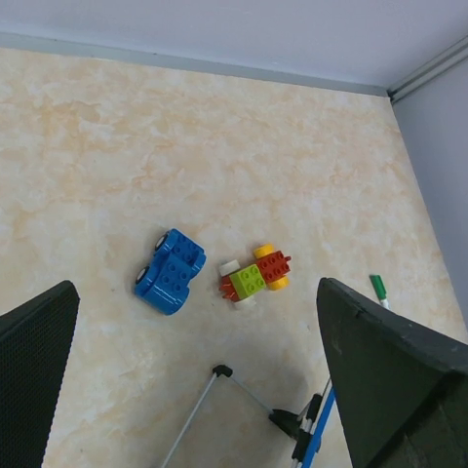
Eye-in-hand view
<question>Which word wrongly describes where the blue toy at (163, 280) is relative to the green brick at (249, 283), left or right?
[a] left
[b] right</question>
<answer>[b] right</answer>
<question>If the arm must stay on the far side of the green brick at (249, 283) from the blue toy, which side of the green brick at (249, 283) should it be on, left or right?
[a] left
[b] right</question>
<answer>[b] right</answer>
